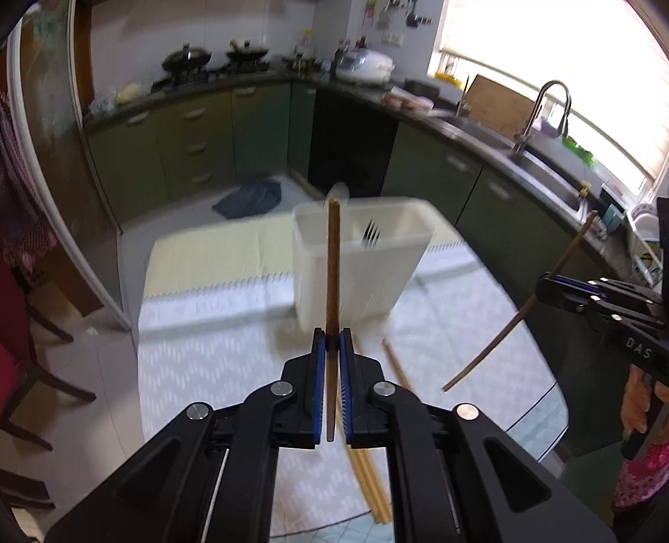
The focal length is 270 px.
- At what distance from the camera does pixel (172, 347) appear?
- The camera is 297 millimeters from pixel (172, 347).
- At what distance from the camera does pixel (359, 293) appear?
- The camera is 304 millimeters from pixel (359, 293).
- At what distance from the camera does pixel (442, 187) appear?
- The camera is 928 millimeters from pixel (442, 187).
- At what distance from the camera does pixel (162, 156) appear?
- The camera is 1204 millimeters from pixel (162, 156).
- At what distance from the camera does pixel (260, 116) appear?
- The camera is 1417 millimeters from pixel (260, 116).
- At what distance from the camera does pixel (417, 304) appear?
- The camera is 395 millimeters from pixel (417, 304).
